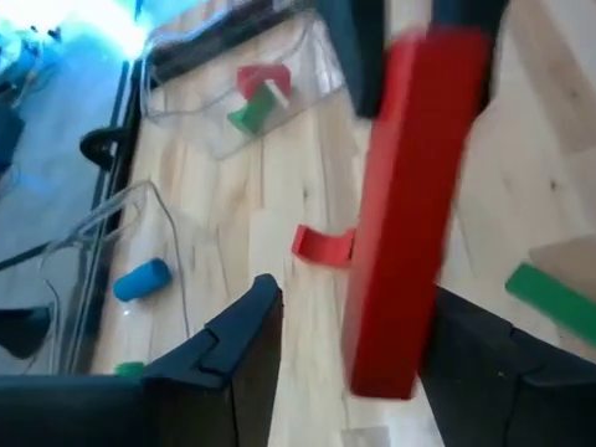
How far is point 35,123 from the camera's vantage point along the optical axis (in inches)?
130.76

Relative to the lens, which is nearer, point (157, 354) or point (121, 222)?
point (157, 354)

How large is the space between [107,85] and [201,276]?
3.025m

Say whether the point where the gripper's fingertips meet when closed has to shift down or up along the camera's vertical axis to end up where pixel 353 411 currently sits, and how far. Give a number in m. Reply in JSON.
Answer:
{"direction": "down", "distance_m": 0.131}

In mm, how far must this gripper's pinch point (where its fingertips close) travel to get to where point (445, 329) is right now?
34

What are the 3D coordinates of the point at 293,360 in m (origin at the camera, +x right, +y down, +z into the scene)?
(-0.004, 0.125, 0.364)

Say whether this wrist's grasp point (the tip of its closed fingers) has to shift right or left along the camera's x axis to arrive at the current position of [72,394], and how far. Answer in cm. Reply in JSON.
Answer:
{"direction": "left", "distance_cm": 3.2}

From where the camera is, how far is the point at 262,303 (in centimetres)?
8.6

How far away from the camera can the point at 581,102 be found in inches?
13.29

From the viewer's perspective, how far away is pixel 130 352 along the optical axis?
0.466 m

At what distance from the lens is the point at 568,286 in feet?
0.934

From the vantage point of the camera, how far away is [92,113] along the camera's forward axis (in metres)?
2.873

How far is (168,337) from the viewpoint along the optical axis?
0.449 meters

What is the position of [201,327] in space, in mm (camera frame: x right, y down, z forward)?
(-103, 111, 433)

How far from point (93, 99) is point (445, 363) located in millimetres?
3403

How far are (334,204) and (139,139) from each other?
40.3 cm

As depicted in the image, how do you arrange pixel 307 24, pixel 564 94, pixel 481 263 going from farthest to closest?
pixel 307 24 → pixel 564 94 → pixel 481 263

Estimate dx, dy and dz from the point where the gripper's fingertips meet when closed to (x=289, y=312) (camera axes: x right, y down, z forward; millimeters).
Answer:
(-20, 65, 278)

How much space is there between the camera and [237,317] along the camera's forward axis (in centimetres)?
7.9

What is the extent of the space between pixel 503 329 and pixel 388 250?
0.083ft

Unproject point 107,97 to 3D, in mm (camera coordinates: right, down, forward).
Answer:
(-1356, -897, 2880)

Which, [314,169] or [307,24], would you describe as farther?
[307,24]

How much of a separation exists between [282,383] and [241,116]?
31.2 centimetres

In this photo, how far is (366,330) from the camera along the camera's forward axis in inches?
3.29

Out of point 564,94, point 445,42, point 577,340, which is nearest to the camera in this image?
point 445,42

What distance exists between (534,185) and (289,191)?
241 mm

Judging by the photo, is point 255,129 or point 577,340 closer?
point 577,340
